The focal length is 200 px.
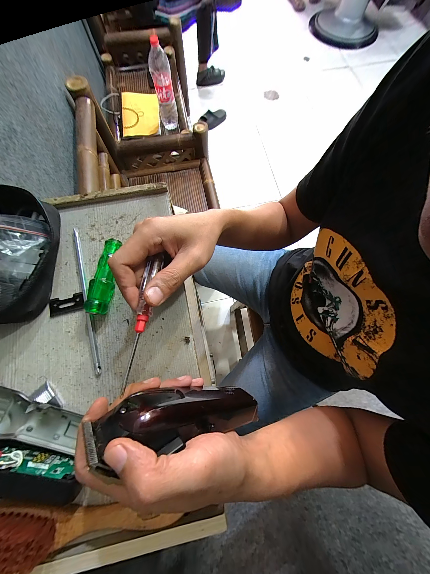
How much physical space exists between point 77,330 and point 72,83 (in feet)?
3.105

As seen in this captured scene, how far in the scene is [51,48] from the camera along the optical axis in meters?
0.720

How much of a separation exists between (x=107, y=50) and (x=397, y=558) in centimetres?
224.2

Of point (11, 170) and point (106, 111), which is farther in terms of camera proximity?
point (106, 111)

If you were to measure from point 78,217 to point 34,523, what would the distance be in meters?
0.324

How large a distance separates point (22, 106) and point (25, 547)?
0.824 meters

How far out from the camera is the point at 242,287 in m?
0.594

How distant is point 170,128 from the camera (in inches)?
42.84

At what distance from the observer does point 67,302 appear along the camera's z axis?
24.2 cm

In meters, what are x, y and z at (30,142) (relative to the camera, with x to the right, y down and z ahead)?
(-0.471, -0.370, 0.500)

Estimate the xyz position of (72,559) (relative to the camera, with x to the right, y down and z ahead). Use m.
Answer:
(-0.128, 0.244, 0.175)

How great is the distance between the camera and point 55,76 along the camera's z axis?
0.671m

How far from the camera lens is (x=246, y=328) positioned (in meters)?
1.158

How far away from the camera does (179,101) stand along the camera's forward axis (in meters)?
1.073

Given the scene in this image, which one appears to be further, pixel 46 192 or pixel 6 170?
pixel 46 192

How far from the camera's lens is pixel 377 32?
157.9cm

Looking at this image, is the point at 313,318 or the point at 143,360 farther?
the point at 313,318

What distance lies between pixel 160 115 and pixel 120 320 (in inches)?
47.29

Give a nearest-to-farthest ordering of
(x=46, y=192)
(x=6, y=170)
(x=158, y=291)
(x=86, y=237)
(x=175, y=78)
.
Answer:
1. (x=158, y=291)
2. (x=86, y=237)
3. (x=6, y=170)
4. (x=46, y=192)
5. (x=175, y=78)

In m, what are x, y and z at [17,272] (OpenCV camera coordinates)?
(-0.226, -0.017, 0.223)

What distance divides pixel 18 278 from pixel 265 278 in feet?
1.658

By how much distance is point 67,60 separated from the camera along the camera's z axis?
32.61 inches

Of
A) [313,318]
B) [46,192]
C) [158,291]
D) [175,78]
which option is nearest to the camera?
[158,291]
